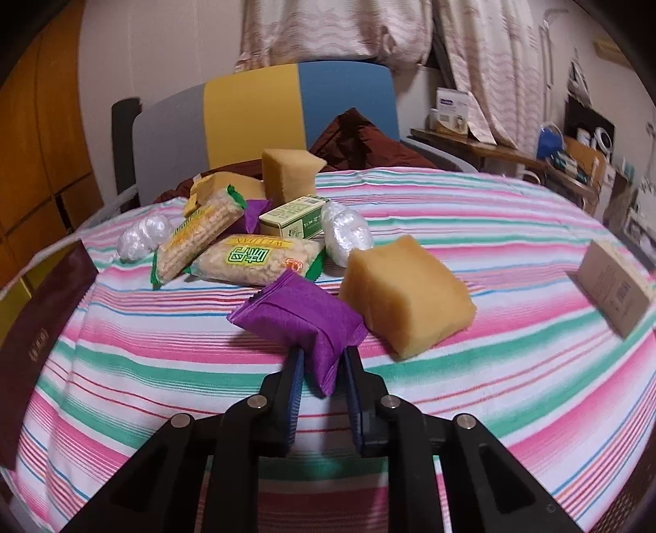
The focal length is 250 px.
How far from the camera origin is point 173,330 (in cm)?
15.1

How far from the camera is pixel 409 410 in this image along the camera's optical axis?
0.235 ft

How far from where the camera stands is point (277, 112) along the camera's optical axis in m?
0.753

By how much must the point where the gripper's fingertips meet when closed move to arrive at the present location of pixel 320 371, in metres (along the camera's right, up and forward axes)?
(-0.002, -0.002, -0.019)

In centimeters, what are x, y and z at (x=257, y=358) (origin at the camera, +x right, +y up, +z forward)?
(-3.6, -4.1, 13.4)

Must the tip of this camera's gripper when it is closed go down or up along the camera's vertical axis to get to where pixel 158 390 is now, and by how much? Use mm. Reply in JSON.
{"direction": "down", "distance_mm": 24}

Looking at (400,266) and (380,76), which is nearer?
(400,266)

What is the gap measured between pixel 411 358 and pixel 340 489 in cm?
7.8

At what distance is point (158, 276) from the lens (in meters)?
0.187

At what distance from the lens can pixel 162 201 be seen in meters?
0.762

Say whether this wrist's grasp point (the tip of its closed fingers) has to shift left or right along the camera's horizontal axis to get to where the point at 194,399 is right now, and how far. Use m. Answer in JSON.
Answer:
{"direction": "left", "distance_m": 0.069}

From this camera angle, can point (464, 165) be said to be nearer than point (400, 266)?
No

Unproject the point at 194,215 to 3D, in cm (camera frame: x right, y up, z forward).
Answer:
(-11.9, 6.6, 20.6)

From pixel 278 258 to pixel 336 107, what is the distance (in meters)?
0.878

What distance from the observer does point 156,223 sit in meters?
0.228

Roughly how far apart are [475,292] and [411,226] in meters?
0.112

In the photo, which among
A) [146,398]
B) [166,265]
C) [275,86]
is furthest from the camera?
[275,86]

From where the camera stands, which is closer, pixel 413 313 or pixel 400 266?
pixel 413 313

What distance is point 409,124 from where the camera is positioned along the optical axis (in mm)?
1066

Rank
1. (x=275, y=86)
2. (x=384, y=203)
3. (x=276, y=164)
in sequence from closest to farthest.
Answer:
(x=276, y=164) → (x=384, y=203) → (x=275, y=86)

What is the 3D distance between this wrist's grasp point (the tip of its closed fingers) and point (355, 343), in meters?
0.019

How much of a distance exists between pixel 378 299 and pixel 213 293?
0.405 feet

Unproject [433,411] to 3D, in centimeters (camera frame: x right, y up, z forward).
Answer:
(5.3, -6.0, 10.2)

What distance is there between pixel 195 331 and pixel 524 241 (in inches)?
13.32

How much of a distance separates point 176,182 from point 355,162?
70.4 centimetres

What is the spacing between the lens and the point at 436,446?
2.40 inches

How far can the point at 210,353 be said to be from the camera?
0.137 m
